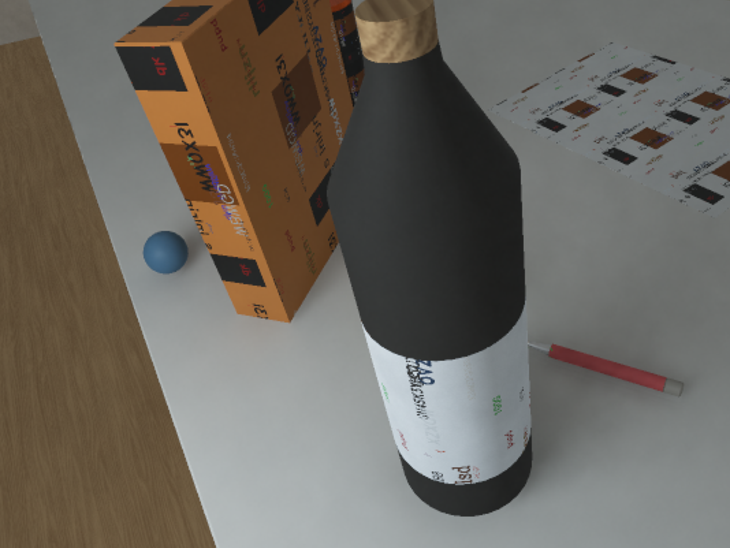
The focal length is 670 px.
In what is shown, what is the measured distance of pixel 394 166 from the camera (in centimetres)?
26.6

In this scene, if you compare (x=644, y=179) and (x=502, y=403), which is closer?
(x=502, y=403)

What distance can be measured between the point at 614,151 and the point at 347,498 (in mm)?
445

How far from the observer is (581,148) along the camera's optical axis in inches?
27.22

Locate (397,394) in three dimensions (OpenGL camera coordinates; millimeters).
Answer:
(17, -65, -360)

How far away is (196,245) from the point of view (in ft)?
2.279

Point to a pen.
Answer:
[610,368]

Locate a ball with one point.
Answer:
(166, 252)

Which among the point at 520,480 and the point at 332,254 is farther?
the point at 332,254

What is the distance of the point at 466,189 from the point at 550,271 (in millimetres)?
326

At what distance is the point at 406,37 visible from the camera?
244mm

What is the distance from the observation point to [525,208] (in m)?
0.638

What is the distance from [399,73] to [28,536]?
1474 millimetres

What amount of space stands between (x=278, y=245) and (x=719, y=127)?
18.31 inches

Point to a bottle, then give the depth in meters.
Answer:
(436, 263), 0.280 meters

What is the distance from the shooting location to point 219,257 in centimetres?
55.5

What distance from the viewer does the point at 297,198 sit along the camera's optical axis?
568 mm

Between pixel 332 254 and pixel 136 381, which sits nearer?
pixel 332 254

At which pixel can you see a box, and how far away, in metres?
(250,116), 0.491 metres

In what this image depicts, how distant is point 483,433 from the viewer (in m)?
0.366

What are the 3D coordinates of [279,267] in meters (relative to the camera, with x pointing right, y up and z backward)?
(-0.071, 0.006, -0.555)
